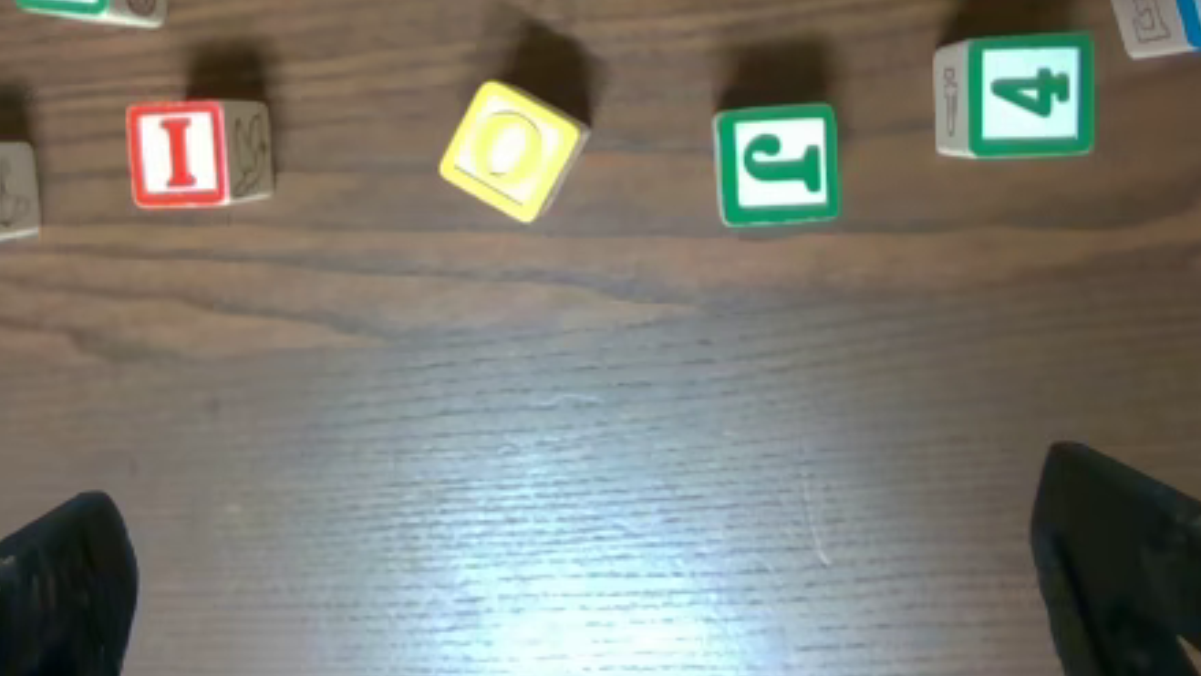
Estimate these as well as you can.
> Looking at the yellow-faced cube at pixel (518, 140), how wide is it? Roughly is fine.
It's about 0.03 meters across.
> The yellow-faced cube at pixel (518, 140) is how far from the camera? Roughly is fine.
That's 0.24 meters.
